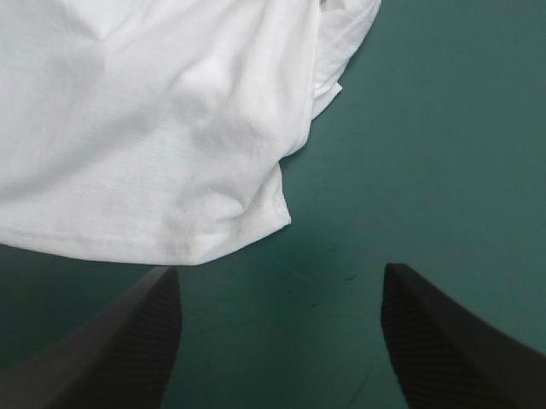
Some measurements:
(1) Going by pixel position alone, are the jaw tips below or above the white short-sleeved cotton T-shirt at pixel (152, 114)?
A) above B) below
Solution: B
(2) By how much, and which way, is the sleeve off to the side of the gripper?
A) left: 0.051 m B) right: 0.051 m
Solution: B
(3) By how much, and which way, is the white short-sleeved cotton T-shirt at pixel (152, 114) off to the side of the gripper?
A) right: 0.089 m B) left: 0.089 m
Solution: B
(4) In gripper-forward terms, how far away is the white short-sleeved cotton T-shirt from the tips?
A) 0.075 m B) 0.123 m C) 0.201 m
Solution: C
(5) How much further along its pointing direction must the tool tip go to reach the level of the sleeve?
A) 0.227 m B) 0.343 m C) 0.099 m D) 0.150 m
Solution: A
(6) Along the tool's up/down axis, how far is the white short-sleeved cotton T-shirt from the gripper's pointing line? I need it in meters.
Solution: Up: 0.013 m.
